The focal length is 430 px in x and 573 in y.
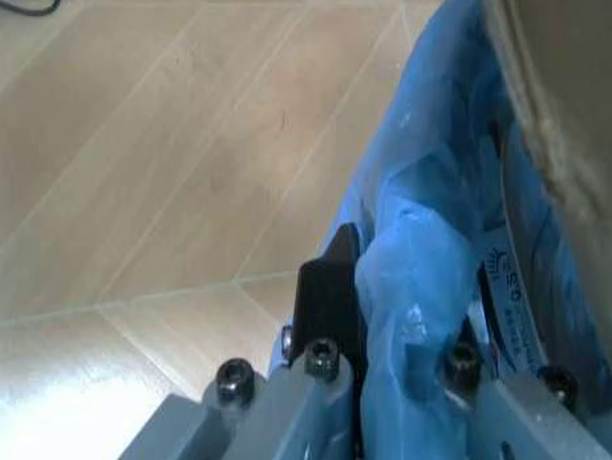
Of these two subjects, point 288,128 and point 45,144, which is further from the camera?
point 288,128

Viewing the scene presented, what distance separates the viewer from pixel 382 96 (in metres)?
0.793

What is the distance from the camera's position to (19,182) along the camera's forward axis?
0.612 meters

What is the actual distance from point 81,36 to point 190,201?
0.855 ft

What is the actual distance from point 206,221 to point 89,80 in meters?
0.241

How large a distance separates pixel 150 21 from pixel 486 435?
29.84 inches

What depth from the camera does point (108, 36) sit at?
69.9 cm

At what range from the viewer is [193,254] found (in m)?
0.638

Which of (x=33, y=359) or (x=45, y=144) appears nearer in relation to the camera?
(x=33, y=359)

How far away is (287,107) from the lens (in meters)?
0.741

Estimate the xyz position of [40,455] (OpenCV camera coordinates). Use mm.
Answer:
(-324, 207, 530)

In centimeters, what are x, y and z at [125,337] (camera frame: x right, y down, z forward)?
(-24.3, 10.9, 58.8)

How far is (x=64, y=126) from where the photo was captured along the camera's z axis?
0.646 m

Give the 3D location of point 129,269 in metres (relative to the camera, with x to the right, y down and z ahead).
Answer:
(-0.247, 0.042, 0.613)

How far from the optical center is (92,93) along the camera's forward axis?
0.669 metres

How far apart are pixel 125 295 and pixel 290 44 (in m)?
0.423

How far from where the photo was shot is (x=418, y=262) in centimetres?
10.2

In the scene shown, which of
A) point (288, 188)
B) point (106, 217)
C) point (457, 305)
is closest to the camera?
point (457, 305)

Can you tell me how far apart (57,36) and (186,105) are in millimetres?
203

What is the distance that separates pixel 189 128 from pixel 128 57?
0.420 ft

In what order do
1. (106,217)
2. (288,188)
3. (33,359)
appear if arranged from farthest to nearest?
(288,188)
(106,217)
(33,359)

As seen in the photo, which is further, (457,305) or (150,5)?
(150,5)

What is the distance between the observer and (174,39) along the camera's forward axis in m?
0.725
